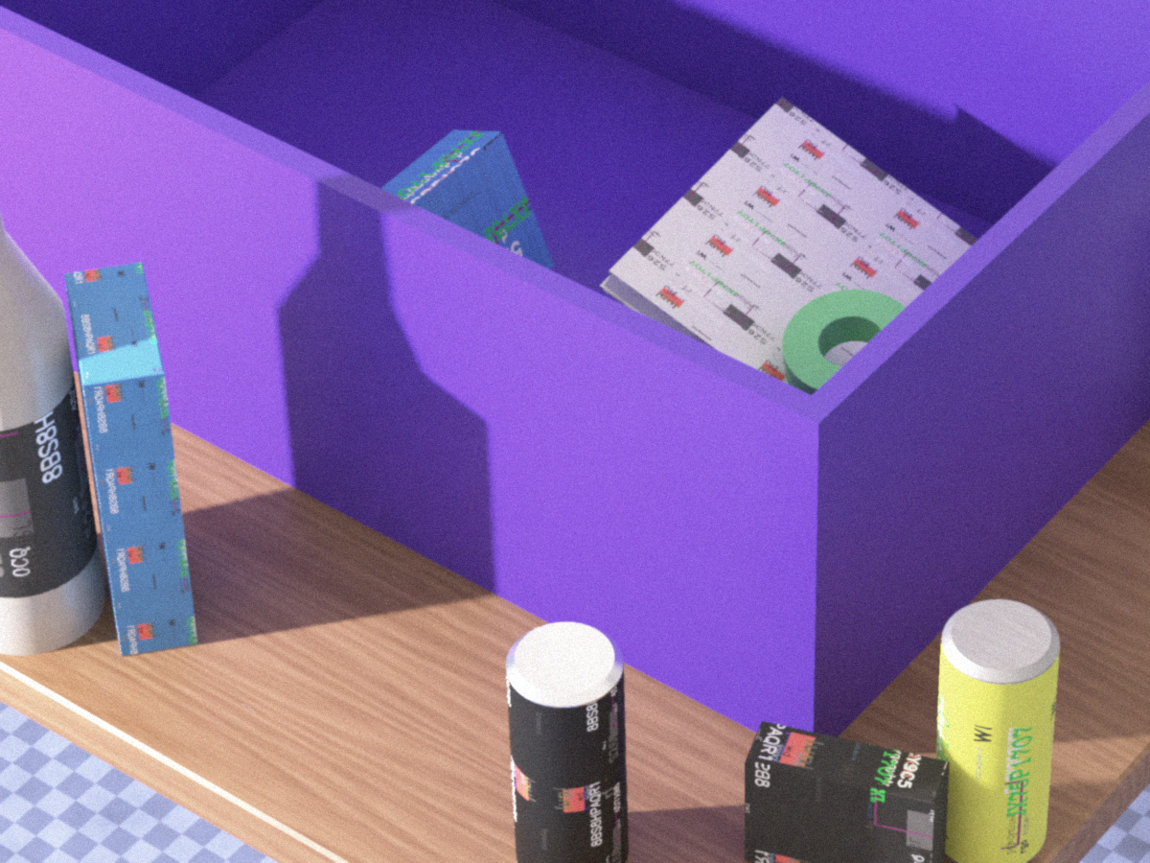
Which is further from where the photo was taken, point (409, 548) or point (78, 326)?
point (409, 548)

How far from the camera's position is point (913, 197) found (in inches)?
86.62

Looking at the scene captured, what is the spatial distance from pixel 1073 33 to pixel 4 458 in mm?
606

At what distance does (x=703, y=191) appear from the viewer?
83.36 inches

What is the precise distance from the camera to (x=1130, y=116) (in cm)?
201.3

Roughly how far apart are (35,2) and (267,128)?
184 millimetres

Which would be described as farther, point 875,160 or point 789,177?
point 875,160

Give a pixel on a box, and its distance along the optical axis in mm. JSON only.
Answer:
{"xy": [131, 457], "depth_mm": 1983}

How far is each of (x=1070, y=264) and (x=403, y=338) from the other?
324 mm

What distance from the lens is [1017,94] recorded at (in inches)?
87.65

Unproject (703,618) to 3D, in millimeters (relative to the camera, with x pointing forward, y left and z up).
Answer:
(1994, -62, -90)

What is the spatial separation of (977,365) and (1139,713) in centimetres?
19.4

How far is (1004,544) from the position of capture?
2.088 meters

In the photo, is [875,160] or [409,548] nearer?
[409,548]

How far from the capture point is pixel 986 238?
1948 millimetres

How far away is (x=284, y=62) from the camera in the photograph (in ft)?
7.942

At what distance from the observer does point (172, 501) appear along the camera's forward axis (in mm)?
2007

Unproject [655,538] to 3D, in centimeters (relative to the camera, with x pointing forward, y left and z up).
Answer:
(198.2, -3.8, -5.1)
